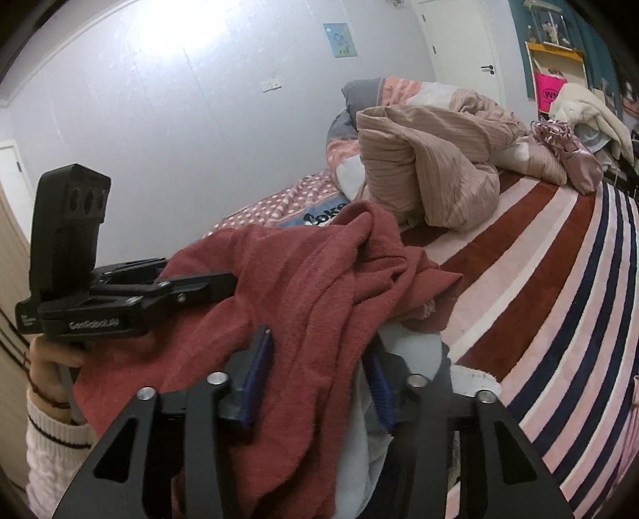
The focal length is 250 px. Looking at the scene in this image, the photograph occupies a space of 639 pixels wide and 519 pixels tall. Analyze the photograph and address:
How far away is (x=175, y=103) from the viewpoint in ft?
4.256

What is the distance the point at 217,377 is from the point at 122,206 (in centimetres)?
208.5

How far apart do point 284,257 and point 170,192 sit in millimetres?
1939

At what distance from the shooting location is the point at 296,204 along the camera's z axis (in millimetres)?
780

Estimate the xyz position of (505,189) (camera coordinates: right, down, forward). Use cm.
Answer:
(56.6, -24.2, 53.5)

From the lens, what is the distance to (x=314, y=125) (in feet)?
6.194

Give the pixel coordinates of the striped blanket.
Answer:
(539,280)

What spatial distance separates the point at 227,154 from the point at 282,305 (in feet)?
6.394

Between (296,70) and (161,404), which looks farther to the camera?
(296,70)

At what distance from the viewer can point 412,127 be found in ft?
1.250

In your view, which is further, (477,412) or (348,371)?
(348,371)

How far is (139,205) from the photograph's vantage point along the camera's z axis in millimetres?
1526

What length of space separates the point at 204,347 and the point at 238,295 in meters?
0.042

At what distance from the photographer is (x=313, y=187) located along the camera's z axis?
0.840 m

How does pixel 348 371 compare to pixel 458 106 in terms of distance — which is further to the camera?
pixel 458 106

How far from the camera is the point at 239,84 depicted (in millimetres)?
1439

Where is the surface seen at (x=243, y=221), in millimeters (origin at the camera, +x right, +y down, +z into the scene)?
(-239, -171, 803)

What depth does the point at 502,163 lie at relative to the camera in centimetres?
56.9
